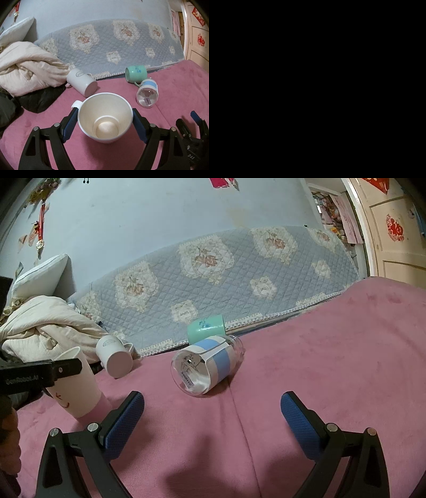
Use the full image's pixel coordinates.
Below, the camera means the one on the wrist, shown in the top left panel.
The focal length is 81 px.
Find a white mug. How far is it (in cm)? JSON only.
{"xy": [82, 82], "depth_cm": 27.7}
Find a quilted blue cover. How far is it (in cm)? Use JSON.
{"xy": [111, 45], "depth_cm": 45.9}
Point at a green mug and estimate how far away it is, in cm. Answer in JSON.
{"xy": [135, 73], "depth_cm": 33.7}
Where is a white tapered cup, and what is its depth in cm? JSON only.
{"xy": [105, 117], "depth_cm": 15.8}
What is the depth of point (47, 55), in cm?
27.2
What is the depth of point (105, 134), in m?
0.145
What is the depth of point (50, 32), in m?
0.411
